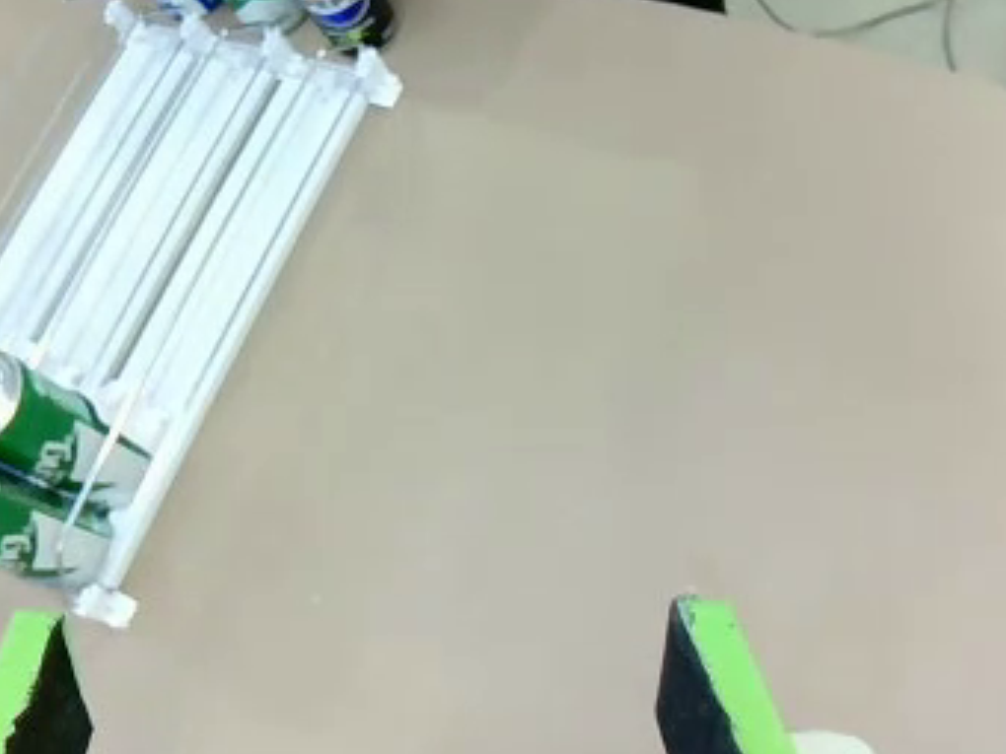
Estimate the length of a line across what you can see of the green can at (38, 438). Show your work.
Physical size ≈ 5.0 cm
Endpoints: (21, 474), (63, 389)
Size in pixels = sqrt((63 - 21)^2 + (474 - 389)^2) = 95 px
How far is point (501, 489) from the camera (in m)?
0.559
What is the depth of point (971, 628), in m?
0.452
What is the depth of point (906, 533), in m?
0.482
